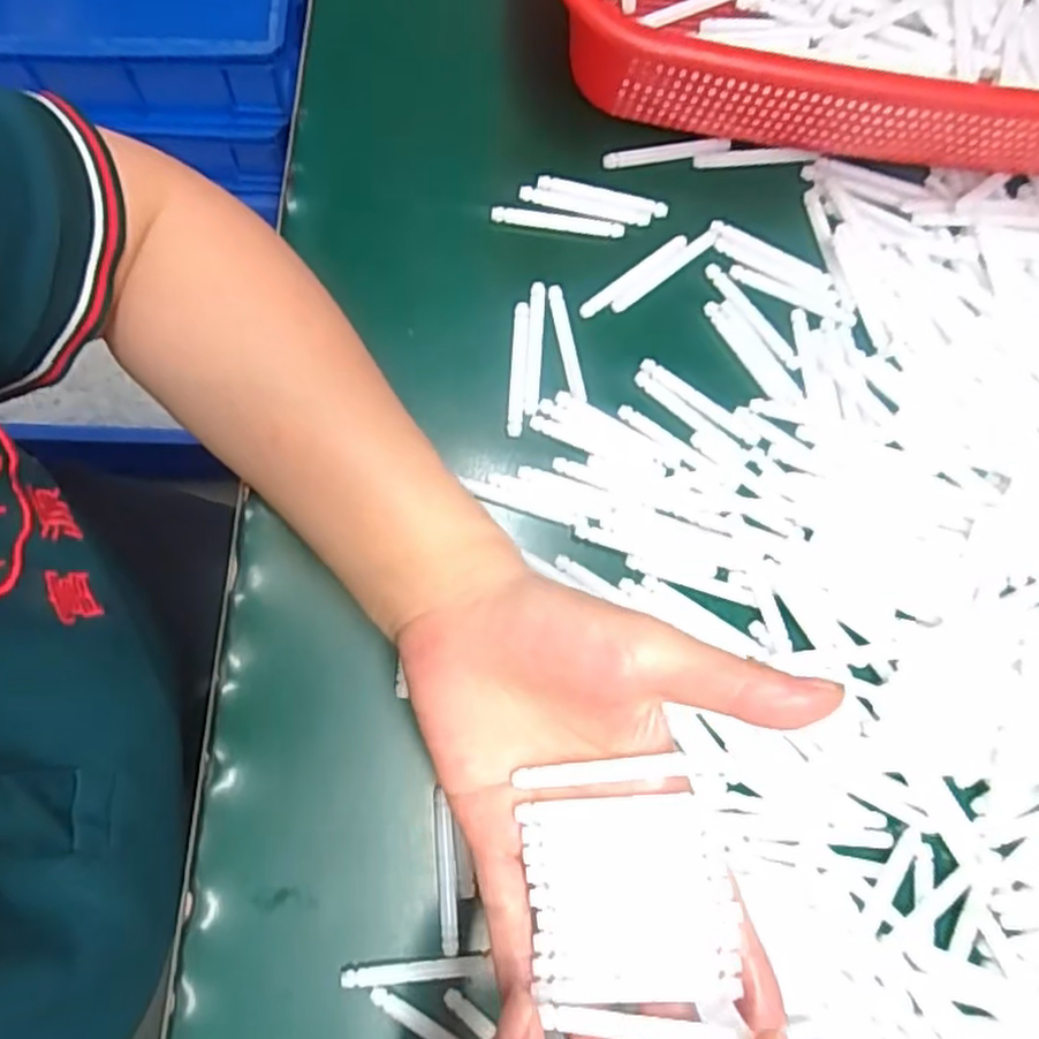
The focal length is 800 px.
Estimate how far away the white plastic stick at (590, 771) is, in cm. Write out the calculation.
Edges: (510, 782), (690, 764)
Actual size ≈ 5.6 cm
Apparent size = √((690 - 510)² + (782 - 764)²) = 181 px
Depth = focal length · actual size / apparent size = 800 · 5.6 / 181 = 24.8 cm
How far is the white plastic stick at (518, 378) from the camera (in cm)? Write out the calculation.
Edges: (521, 301), (515, 437)
Actual size ≈ 5.8 cm
Apparent size = √((521 - 515)² + (437 - 301)²) = 136 px
Depth = focal length · actual size / apparent size = 800 · 5.8 / 136 = 34.1 cm
